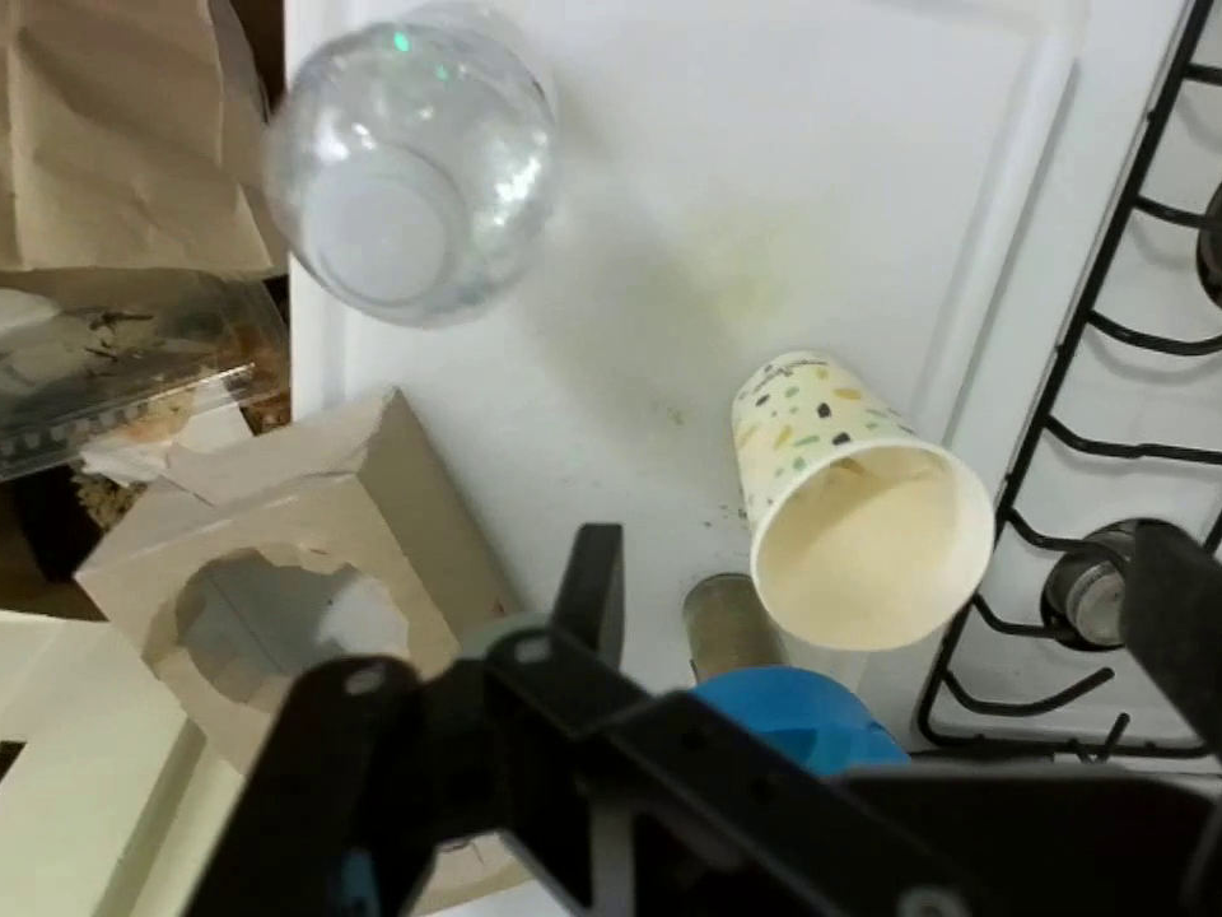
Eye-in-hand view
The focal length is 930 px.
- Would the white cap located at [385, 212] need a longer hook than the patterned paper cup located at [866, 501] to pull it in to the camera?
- No
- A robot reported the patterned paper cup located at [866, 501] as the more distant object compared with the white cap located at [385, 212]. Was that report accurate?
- Yes
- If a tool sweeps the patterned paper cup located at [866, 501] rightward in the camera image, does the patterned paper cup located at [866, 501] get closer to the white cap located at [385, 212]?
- No
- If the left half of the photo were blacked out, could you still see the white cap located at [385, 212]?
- No
